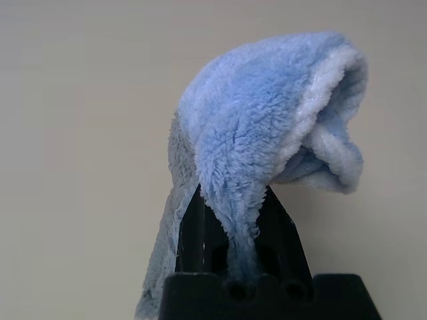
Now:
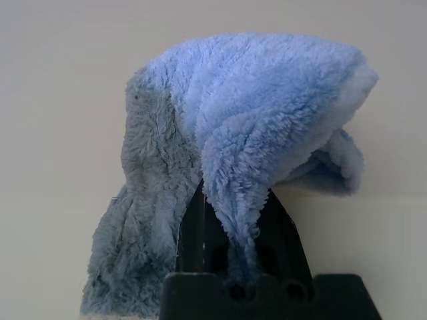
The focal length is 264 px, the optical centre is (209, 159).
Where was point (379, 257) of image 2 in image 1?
out of view
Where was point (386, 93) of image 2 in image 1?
out of view
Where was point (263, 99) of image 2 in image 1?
moved
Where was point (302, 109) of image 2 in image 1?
moved
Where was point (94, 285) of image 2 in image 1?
moved
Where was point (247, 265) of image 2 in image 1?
on the gripper
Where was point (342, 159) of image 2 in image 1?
moved
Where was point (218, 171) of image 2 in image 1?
moved
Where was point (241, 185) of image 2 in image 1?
moved
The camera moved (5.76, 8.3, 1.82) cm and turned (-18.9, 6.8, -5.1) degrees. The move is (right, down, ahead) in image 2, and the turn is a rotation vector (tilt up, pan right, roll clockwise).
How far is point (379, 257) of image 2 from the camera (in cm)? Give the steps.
Same point in image 1: out of view, so can't triangulate
Depth by eye ≈ 13.5 cm
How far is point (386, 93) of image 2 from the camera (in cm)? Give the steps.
Same point in image 1: out of view, so can't triangulate
Depth by eye ≈ 16.2 cm
